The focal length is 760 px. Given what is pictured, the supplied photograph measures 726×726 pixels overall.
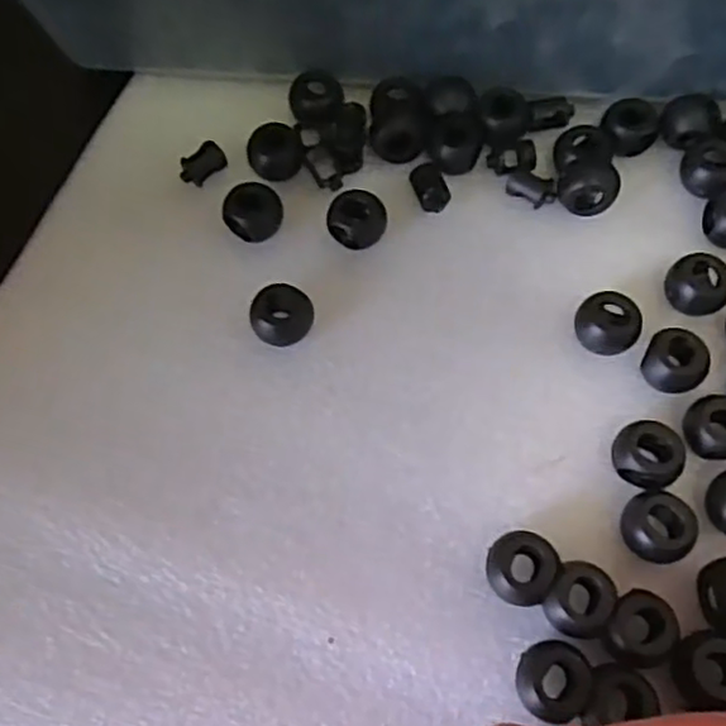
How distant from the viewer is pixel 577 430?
226mm

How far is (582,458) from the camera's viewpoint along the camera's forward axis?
222 millimetres

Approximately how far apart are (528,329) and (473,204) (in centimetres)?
4.8

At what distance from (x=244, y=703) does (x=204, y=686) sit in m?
0.012

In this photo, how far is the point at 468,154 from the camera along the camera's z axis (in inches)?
10.26

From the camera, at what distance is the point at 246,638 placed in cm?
20.6

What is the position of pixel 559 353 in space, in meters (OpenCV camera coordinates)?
(0.061, -0.003, 0.239)

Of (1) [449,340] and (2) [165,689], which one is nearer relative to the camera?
(2) [165,689]

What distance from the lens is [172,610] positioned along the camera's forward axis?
8.30 inches

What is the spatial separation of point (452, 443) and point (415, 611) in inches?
1.93

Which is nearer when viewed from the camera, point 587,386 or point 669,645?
point 669,645

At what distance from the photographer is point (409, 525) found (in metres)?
0.216

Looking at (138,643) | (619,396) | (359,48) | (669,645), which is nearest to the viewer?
(669,645)

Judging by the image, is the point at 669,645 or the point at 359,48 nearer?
the point at 669,645

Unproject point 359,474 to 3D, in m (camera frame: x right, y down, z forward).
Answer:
(-0.001, 0.033, 0.223)

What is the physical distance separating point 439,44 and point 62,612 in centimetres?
21.2

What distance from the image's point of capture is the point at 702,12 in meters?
0.226

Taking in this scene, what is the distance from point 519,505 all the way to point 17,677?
0.146 m

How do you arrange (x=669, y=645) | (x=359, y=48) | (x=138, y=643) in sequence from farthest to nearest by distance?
(x=359, y=48), (x=138, y=643), (x=669, y=645)

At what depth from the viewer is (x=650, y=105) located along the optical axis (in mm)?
263

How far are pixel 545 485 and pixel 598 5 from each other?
0.476 feet

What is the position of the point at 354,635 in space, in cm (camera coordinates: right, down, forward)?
(-0.2, 7.3, 20.3)

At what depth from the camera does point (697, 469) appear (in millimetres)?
217
